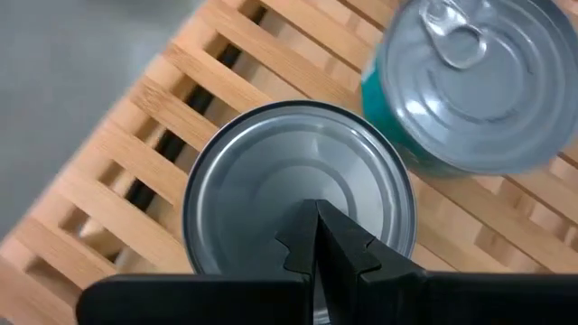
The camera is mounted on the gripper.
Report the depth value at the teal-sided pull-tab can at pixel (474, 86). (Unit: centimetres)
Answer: 9.6cm
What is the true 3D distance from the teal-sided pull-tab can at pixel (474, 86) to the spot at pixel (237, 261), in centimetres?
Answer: 10.1cm
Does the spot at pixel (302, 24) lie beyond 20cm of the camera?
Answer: no
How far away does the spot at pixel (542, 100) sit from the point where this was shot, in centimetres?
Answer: 9.6cm
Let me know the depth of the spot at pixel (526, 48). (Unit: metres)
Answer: 0.097m
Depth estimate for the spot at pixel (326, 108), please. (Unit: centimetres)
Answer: 11.2cm
